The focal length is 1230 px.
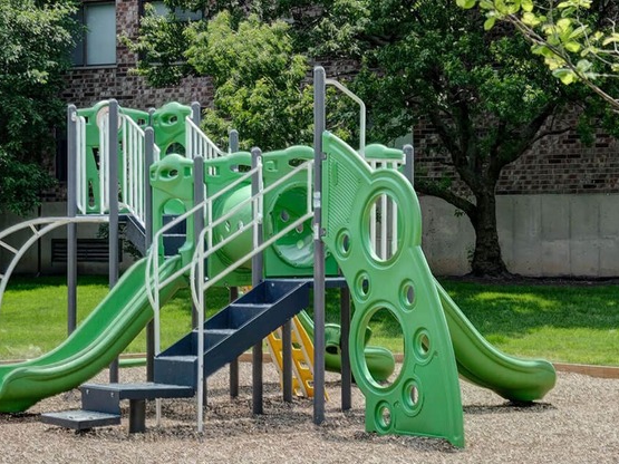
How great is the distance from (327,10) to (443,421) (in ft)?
44.8

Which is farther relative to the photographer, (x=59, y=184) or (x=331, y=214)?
(x=59, y=184)

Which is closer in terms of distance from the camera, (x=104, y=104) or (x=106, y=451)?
(x=106, y=451)

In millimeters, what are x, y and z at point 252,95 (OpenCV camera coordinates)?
(-809, -1942, 17484)

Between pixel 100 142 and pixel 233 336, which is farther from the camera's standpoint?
pixel 100 142

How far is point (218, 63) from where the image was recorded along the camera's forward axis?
18.1 meters

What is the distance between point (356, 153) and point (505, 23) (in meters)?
13.2

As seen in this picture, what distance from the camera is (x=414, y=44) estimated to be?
1850 centimetres

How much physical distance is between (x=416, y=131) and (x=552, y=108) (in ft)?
12.8

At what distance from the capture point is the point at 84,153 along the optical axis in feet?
36.1

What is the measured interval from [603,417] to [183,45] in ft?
45.0

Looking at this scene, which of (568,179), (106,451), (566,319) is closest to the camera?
(106,451)

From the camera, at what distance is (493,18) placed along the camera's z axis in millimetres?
4180

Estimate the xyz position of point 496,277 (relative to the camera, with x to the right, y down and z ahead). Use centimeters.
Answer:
(321, 77, 2106)

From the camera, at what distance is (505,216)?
22.3 m

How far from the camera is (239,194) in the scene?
9.59 m

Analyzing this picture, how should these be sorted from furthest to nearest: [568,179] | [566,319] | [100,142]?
[568,179] > [566,319] > [100,142]

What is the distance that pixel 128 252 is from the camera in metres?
23.4

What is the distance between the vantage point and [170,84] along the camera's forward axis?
21.9 metres

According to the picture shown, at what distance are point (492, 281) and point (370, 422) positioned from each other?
1258cm

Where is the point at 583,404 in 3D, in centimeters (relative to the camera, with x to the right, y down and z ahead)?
(226, 142, 1014)

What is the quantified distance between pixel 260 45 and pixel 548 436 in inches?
438

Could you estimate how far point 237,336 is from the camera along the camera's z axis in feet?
27.7
